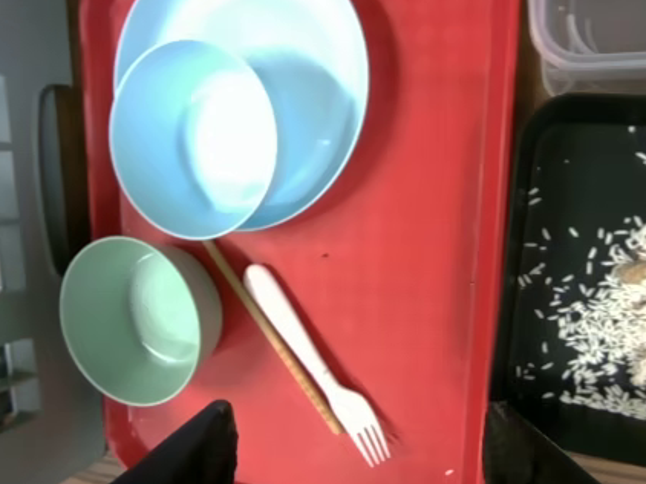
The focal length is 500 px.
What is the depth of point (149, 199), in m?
0.324
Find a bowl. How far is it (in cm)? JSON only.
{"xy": [140, 299], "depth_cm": 38.5}
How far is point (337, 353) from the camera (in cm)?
34.0
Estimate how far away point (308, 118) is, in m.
0.319
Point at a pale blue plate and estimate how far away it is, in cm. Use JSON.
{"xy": [273, 13], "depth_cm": 31.6}
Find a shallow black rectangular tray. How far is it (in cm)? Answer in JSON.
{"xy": [596, 187], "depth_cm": 27.7}
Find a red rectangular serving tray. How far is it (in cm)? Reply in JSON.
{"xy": [384, 261], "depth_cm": 32.1}
